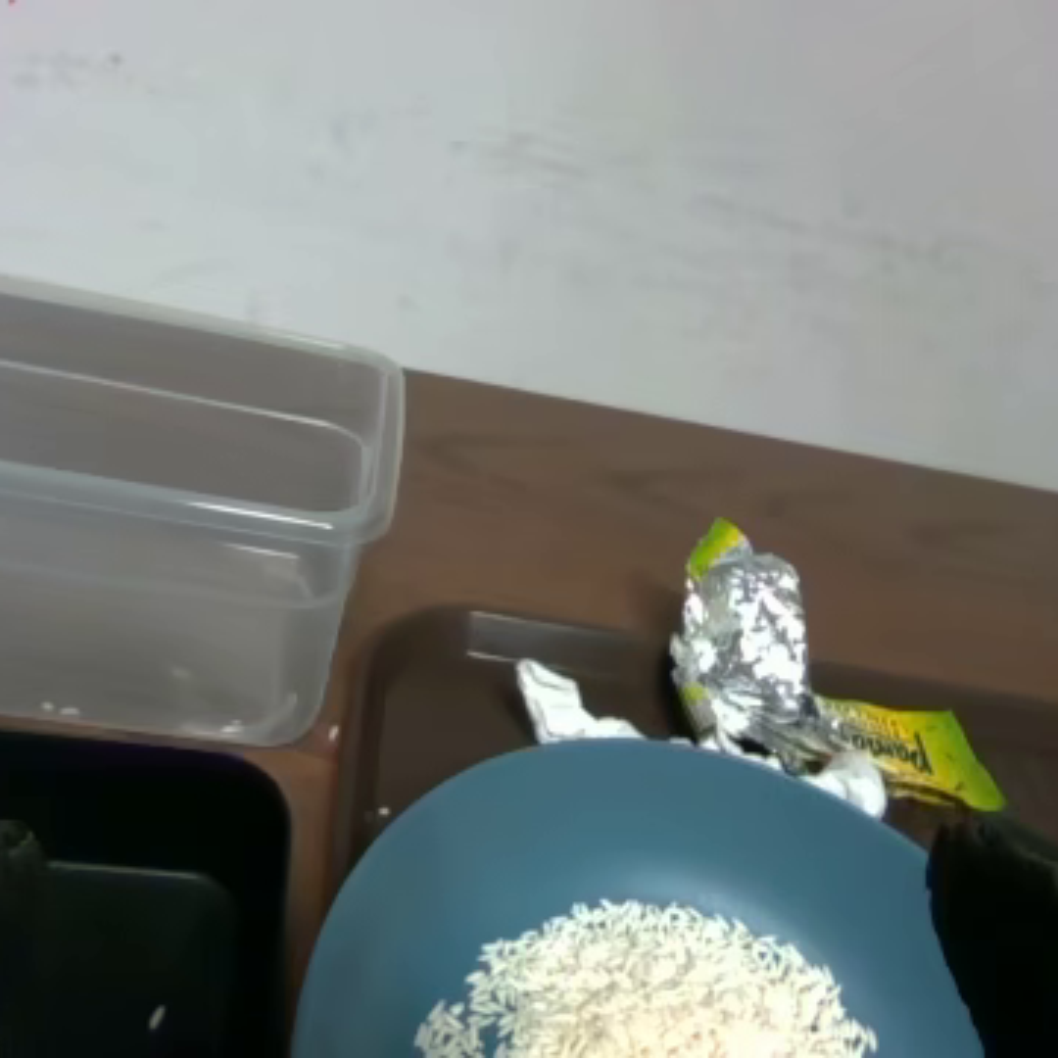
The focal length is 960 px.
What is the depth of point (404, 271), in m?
0.581
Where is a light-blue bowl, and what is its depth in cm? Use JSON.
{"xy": [580, 821], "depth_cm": 28.6}
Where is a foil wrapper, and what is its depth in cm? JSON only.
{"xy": [745, 674], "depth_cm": 36.1}
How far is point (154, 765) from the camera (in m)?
0.251
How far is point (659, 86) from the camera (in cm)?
53.7
